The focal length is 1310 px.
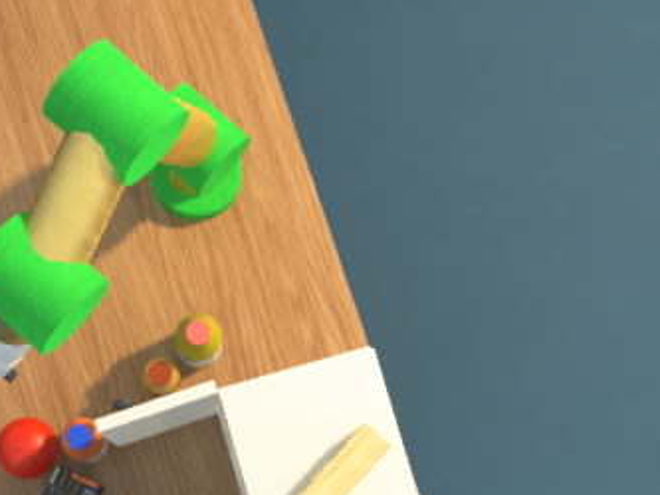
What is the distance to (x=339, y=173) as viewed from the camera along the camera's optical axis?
248.8 centimetres

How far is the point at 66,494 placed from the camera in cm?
160.9

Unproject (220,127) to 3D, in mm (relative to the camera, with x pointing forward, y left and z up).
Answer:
(1568, 130, 142)

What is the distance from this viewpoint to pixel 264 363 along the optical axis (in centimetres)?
173.8

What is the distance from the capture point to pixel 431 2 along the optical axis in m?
2.572

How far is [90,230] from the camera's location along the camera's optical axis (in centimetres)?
122.0

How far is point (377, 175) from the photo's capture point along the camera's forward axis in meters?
2.494

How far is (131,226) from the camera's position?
1.759 metres

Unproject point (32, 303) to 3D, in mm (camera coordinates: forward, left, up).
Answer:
(1196, 273, -52)

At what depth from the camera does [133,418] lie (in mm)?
1394
